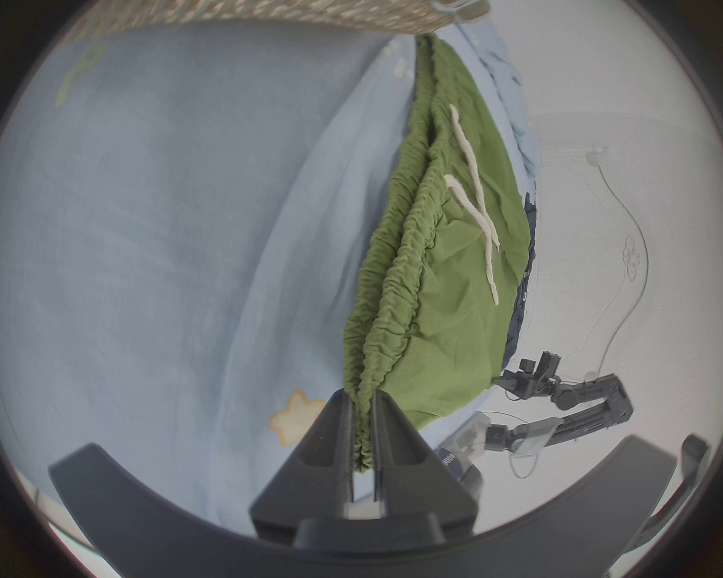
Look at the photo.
What depth does the camera see point (443, 138) at?
[a] 2 cm
[b] 5 cm
[c] 11 cm
c
Estimate the camera's range to point (285, 309).
[a] 15 cm
[b] 8 cm
b
Work out which of point (472, 232) and point (237, 308) is closer to the camera.
[a] point (237, 308)
[b] point (472, 232)
a
Say how far point (472, 232) is from point (443, 138).
[a] 2 cm
[b] 4 cm
[c] 1 cm
[d] 7 cm
d
Point (223, 285) is how far from the camera?
[a] 6 cm
[b] 3 cm
a
depth of point (273, 263)
[a] 7 cm
[b] 11 cm
a
